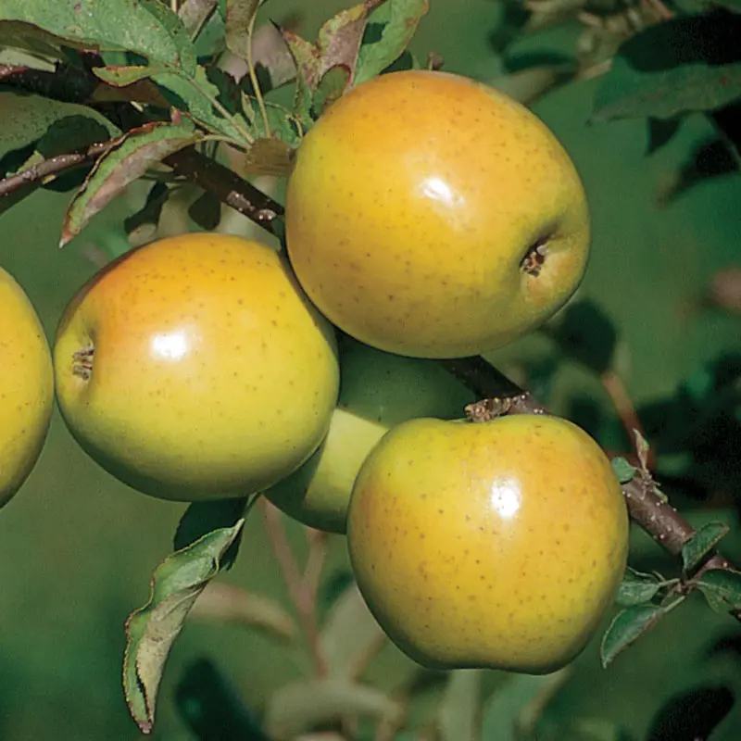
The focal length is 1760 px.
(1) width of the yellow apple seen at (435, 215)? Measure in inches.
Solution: ~3.1 in
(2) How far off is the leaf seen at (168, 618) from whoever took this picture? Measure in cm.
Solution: ~45.8 cm
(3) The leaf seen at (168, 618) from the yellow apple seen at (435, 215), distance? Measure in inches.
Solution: ~4.9 in
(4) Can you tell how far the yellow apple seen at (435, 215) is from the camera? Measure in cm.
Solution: ~44.9 cm
